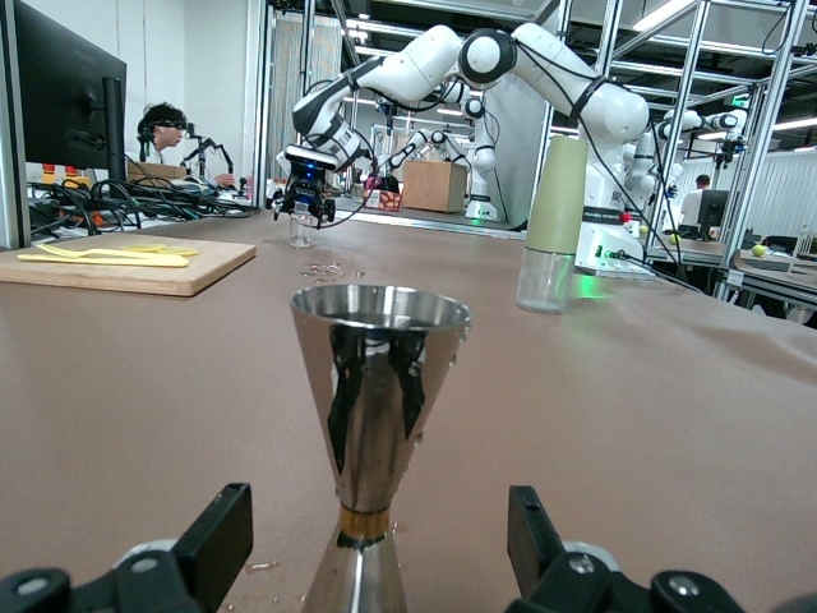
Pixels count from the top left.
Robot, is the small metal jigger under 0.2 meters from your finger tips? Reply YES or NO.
YES
